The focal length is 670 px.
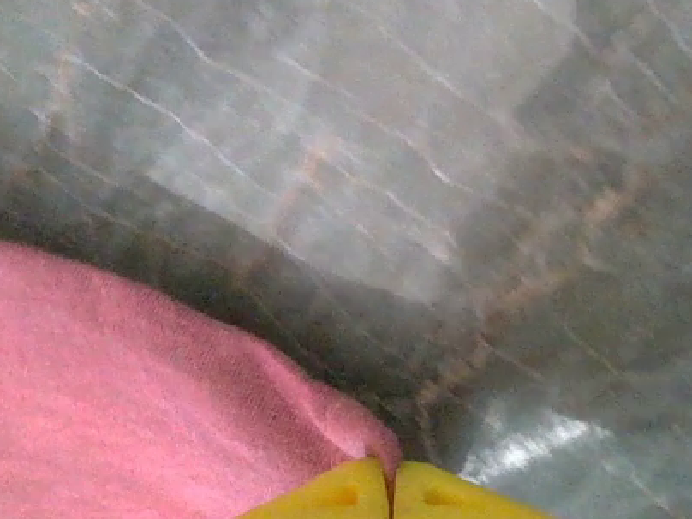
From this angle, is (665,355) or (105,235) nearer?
(665,355)

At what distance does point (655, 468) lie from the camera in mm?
99

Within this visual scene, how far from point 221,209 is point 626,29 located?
0.069 m

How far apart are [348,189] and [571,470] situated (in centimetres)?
5.7

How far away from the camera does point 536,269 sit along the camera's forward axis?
0.316ft

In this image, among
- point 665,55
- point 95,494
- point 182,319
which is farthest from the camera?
point 95,494

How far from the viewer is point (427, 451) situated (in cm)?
11.5

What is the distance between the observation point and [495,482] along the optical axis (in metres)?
0.111

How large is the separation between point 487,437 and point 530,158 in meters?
0.047

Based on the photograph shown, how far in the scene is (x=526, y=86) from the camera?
0.291 ft

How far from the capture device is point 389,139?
0.099 metres

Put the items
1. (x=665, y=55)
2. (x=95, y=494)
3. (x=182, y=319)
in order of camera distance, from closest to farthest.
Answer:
(x=665, y=55)
(x=182, y=319)
(x=95, y=494)

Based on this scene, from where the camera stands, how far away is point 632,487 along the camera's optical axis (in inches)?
3.98

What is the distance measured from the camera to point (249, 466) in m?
0.119

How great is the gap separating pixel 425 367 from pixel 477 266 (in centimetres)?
2.0

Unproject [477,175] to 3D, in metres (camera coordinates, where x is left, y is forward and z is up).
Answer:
(-0.019, 0.096, 0.012)

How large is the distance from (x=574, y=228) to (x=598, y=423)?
0.102 feet

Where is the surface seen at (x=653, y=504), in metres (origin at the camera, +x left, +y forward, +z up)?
(-0.048, 0.101, -0.038)

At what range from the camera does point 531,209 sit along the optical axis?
0.308ft

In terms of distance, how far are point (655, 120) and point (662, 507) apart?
5.9cm

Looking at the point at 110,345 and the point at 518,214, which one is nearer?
the point at 518,214

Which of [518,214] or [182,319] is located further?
[182,319]

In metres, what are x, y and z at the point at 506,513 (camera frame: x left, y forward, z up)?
(-0.018, 0.074, -0.028)
